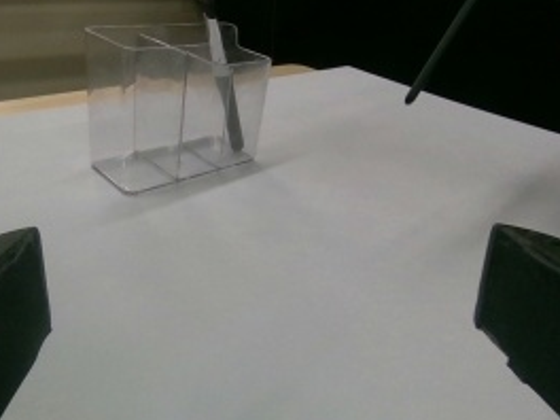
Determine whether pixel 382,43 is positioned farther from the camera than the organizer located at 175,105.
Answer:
Yes.
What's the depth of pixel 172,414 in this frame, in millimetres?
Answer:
Its depth is about 177mm.
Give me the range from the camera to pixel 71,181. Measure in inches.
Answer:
12.3in or so.
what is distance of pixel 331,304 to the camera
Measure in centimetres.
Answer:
It's roughly 25.4cm from the lens.
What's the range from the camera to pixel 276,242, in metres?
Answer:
I'd estimate 0.294m.
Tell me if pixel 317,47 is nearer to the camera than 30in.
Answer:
No.
